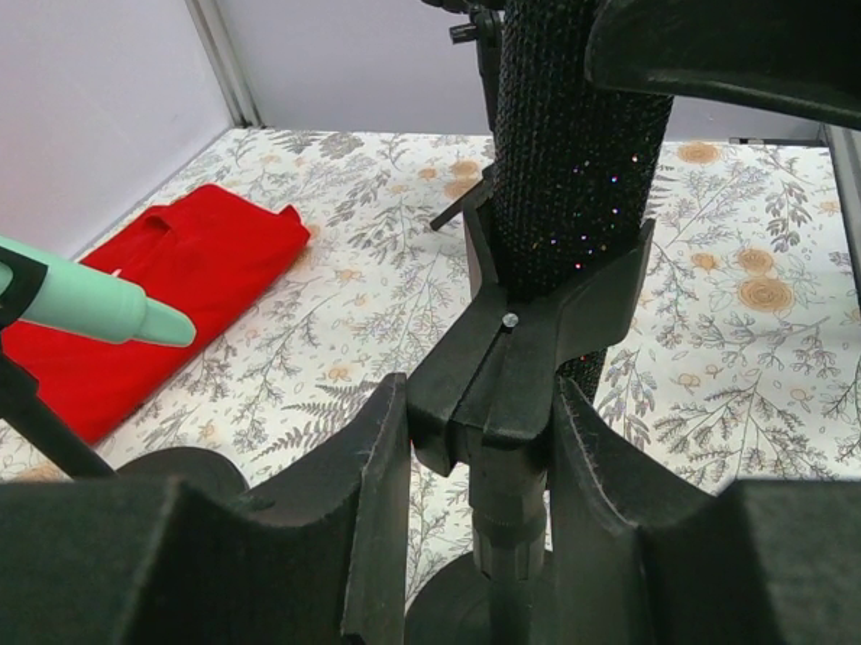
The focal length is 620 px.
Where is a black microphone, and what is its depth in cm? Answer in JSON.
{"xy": [580, 132], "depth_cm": 13.0}
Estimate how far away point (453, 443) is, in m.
0.12
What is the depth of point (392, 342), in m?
0.47
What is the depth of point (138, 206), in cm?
69.6
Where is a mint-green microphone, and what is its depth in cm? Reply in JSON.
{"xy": [90, 304], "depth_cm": 28.5}
